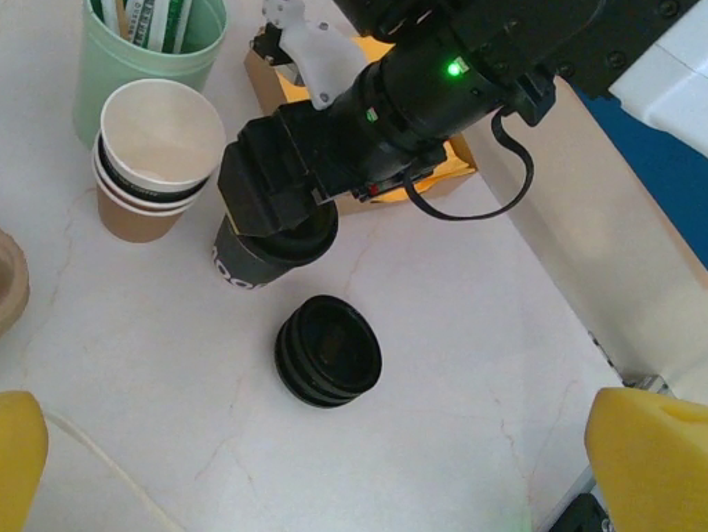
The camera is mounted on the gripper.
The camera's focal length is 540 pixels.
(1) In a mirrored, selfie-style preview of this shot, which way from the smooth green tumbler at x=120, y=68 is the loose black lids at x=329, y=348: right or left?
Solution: left
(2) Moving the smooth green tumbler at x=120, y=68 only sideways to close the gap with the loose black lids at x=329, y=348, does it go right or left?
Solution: right
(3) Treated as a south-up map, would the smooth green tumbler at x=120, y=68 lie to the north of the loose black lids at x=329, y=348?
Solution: no
